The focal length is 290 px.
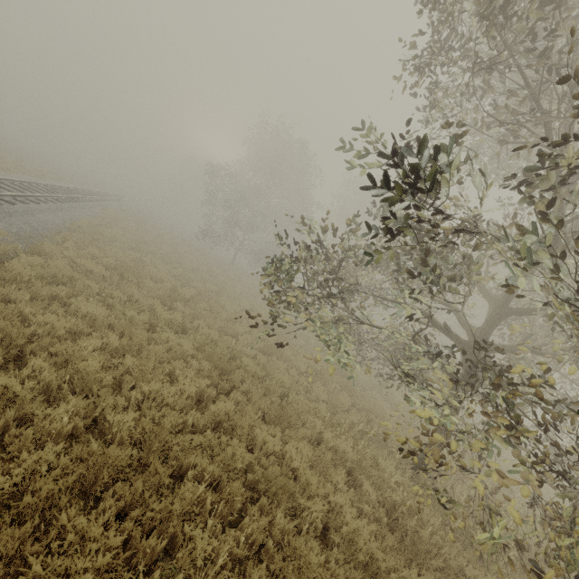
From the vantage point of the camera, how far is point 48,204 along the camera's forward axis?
14781 mm

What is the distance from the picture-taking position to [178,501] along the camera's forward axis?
377cm

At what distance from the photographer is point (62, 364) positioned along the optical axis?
5.10m

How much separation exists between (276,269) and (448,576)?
732 centimetres

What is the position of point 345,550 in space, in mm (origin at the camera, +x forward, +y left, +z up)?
(4711, -905, -4247)

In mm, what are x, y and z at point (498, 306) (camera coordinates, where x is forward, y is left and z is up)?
(8445, -6083, -488)

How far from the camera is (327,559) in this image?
171 inches

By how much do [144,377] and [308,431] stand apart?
4151mm

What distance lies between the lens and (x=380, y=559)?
4383 millimetres

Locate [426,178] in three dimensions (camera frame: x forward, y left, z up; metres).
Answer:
(2.61, -1.23, 1.00)

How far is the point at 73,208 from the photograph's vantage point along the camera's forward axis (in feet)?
58.6

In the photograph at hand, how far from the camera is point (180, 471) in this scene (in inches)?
184

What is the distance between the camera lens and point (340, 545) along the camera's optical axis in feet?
15.4

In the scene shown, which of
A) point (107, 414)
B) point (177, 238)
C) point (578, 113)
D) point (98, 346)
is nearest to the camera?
point (578, 113)

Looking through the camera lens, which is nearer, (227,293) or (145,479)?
(145,479)

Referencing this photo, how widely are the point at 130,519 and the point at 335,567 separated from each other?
2978 millimetres

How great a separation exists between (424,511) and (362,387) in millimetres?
7688

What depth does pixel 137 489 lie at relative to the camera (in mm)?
3752

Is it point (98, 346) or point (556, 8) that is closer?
point (556, 8)

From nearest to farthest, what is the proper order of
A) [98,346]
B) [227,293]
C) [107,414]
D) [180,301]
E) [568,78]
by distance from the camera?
[568,78], [107,414], [98,346], [180,301], [227,293]

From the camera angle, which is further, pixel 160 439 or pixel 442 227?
pixel 160 439

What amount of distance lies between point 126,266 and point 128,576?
12.0 metres

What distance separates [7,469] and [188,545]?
7.53 feet
